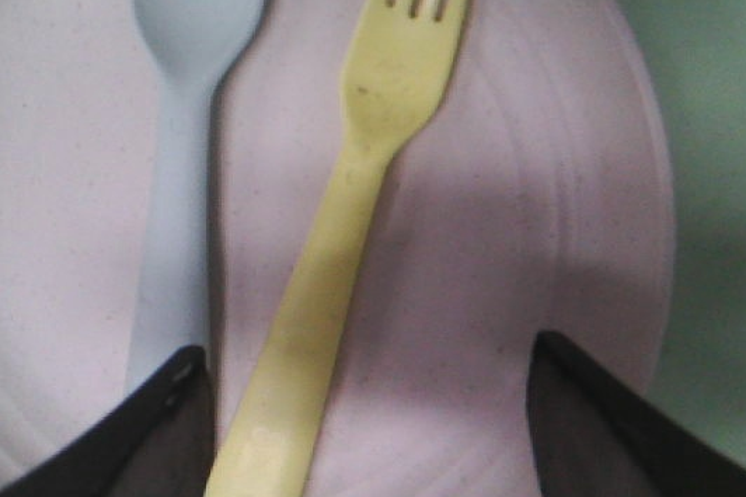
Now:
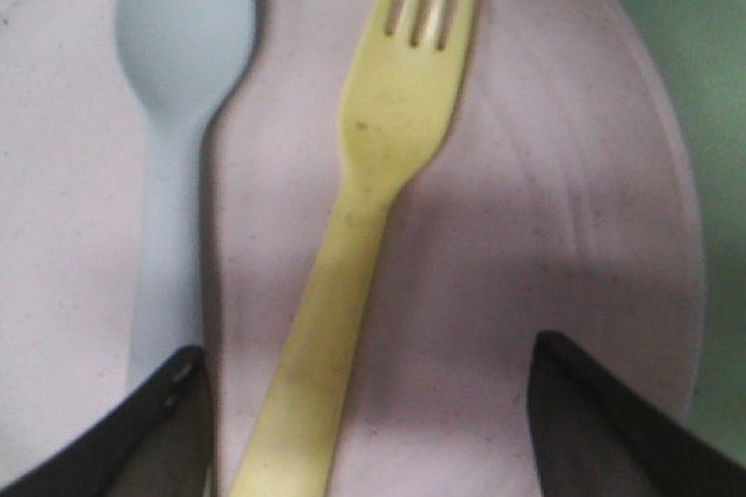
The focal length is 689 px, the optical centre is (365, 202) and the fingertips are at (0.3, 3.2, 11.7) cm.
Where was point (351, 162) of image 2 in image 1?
[352, 123]
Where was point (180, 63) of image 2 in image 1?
[193, 23]
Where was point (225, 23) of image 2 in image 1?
out of view
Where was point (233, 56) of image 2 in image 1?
[244, 18]
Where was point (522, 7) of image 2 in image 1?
out of view
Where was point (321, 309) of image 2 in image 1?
[319, 263]
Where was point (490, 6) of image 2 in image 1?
out of view
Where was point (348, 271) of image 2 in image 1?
[345, 225]
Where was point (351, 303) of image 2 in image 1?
[346, 258]
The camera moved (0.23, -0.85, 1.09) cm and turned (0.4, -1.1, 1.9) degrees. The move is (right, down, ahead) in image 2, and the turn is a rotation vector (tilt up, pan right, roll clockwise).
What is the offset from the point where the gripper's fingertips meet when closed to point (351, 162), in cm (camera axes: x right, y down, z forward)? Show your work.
Match in image 1: (352, 123)
Lens distortion: small
Corrected for the turn = (352, 123) rotated by (-0.4, 1.1, -1.9) degrees = (363, 128)
Parallax in y = 128 − 162 = -34 px
Pixels from centre = 128 − 202 = -74 px
Depth = (focal length × move down − pixels from centre × move ahead) ÷ parallax = (689 × (-0.85) − (-74) × 1.09) ÷ (-34) = (-585.65 − (-80.66)) ÷ (-34) = -504.99 ÷ (-34) = 14.9 cm
Right of the camera = (x − centre x) × depth ÷ focal length = (351 − 365) × 14.9 ÷ 689 = -0.3 cm
Down from the camera = (y − centre y) × depth ÷ focal length = (162 − 202) × 14.9 ÷ 689 = -0.9 cm
Offset = (right, down, depth) − fingertips = (-0.3, -0.9, 14.9) − (0.3, 3.2, 11.7) = (-0.6, -4.1, 3.2) cm
Between the fingers? no
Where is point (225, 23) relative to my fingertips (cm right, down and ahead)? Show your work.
Match in image 1: out of view, so can't triangulate
Estimated depth ≈ 15.3 cm
Right of the camera = (x − centre x) × depth ÷ focal length = (225 − 365) × 15.3 ÷ 689 = -3.1 cm
Down from the camera = (y − centre y) × depth ÷ focal length = (23 − 202) × 15.3 ÷ 689 = -4.0 cm
Offset = (right, down, depth) − fingertips = (-3.1, -4.0, 15.3) − (0.3, 3.2, 11.7) = (-3.4, -7.2, 3.6) cm
Between the fingers? no
